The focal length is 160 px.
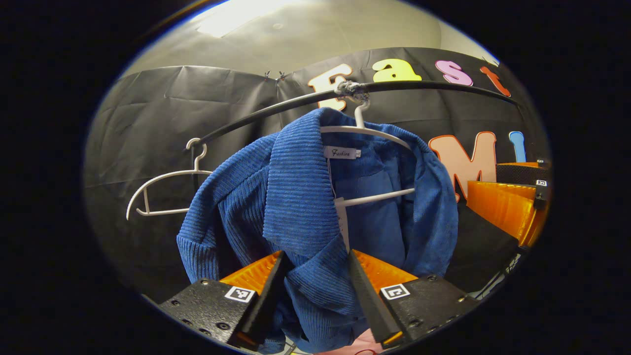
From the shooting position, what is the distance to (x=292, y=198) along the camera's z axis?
0.108 m

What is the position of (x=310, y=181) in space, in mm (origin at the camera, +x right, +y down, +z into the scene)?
(-3, 1, 109)

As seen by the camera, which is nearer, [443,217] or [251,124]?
[443,217]

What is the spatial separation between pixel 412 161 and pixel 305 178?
7.19 inches

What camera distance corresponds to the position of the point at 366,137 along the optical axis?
194 mm

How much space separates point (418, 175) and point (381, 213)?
0.270ft

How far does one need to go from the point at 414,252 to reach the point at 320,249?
0.598ft

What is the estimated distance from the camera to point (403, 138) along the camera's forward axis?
0.635 feet

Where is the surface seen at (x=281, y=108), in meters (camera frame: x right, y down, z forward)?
(-0.052, -0.126, 0.215)

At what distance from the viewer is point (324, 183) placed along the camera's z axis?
0.109 metres

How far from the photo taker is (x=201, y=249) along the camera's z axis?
3.71 inches

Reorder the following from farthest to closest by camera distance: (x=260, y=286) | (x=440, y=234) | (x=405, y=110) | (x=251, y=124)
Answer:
(x=251, y=124)
(x=405, y=110)
(x=440, y=234)
(x=260, y=286)

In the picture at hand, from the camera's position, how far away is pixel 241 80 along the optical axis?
0.646m

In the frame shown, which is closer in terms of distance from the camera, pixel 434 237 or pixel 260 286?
pixel 260 286

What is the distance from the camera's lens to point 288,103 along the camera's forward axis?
0.686 feet

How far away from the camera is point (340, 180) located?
195 millimetres

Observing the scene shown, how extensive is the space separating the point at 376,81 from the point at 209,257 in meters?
0.824

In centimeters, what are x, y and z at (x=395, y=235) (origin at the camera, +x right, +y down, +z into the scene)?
(11.1, 8.7, 18.7)

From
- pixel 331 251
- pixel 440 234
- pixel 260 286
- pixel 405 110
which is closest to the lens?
pixel 260 286

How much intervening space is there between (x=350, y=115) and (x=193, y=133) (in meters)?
0.657

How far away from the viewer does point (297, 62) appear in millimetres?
840

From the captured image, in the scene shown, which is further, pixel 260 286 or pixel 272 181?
pixel 272 181

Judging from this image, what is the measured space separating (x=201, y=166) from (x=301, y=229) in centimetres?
56.5
